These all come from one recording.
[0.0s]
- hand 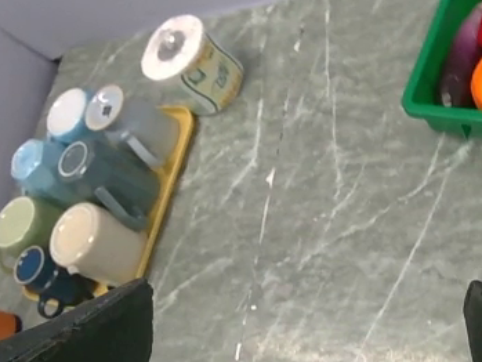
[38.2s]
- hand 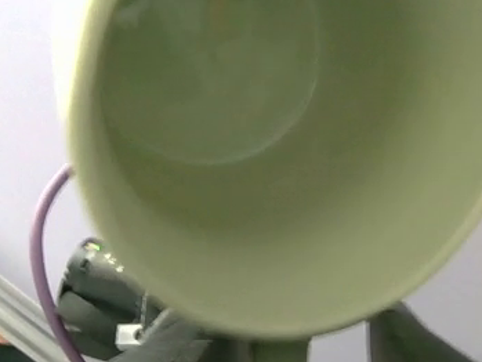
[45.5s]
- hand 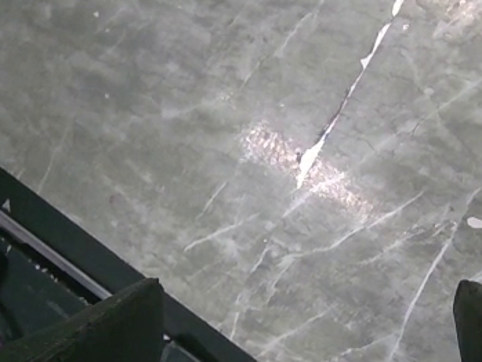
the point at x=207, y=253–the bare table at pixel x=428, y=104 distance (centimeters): 14.6
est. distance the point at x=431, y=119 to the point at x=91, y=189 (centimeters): 20.4
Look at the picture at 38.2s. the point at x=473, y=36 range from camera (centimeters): 10.5
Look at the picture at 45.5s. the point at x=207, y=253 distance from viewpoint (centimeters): 31.1
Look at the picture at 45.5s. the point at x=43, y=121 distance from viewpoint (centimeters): 35.3
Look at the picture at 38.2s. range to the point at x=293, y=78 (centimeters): 15.9
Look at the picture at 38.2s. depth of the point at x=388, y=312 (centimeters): 11.0
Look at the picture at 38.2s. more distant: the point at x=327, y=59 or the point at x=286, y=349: point at x=327, y=59
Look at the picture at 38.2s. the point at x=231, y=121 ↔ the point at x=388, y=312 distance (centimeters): 7.5
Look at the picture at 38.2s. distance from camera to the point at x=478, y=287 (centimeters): 62.7
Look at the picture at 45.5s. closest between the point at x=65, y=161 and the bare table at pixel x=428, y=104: bare table at pixel x=428, y=104
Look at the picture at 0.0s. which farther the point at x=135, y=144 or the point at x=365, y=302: point at x=135, y=144
